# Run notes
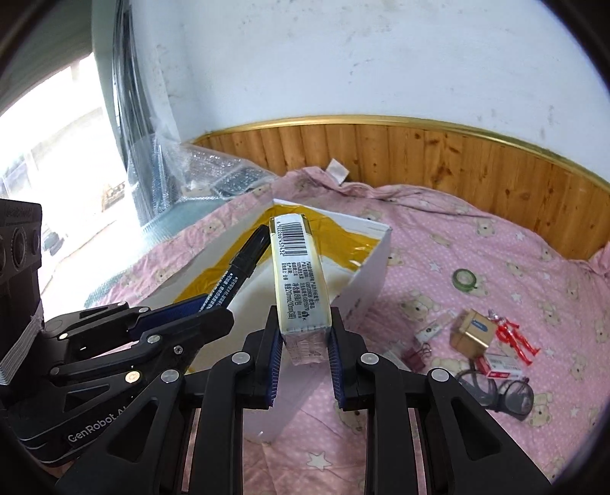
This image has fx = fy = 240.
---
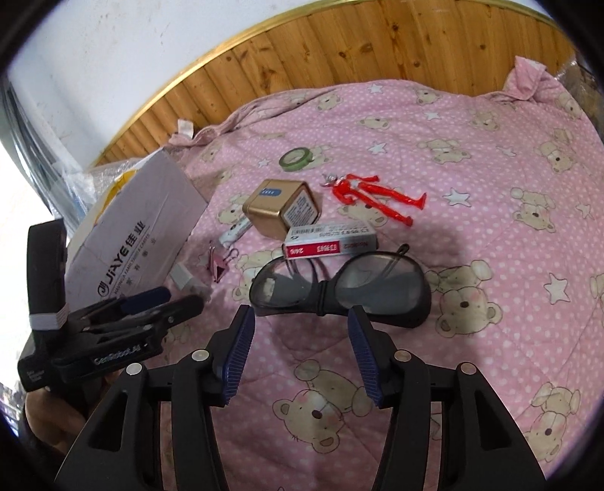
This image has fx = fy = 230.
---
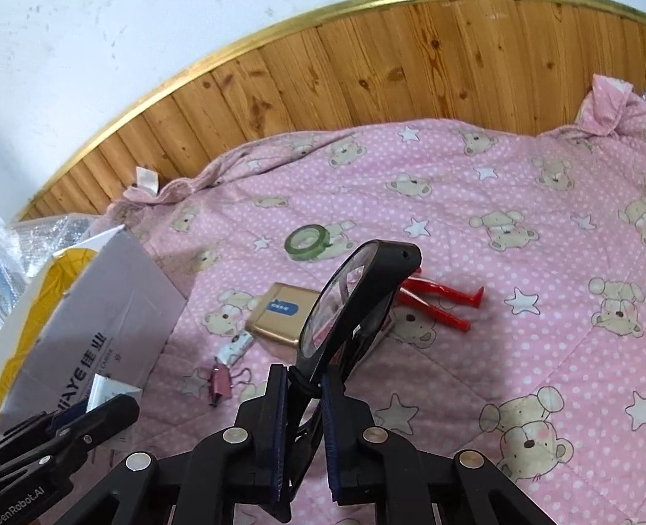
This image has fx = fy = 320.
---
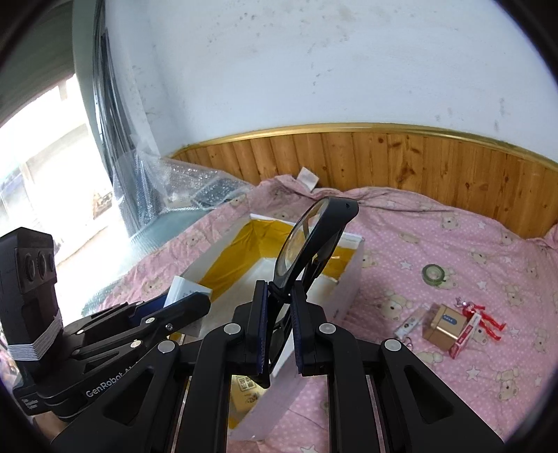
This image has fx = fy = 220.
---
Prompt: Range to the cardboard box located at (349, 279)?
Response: 0.275 meters

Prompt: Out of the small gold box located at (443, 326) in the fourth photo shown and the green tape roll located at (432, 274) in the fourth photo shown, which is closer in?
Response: The small gold box

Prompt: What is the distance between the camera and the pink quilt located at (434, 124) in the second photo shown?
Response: 0.256 meters

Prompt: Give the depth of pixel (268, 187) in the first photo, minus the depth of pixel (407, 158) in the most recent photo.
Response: 0.239 meters

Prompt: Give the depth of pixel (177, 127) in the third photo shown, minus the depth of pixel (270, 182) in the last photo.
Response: -0.185 meters

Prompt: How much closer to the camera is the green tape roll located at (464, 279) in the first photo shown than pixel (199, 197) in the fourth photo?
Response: 0.462 meters

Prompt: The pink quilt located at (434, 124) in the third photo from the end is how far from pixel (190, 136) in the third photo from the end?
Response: 0.590 meters

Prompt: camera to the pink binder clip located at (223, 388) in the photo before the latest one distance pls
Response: 0.235 meters

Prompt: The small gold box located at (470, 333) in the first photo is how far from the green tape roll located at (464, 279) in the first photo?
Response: 0.145 meters

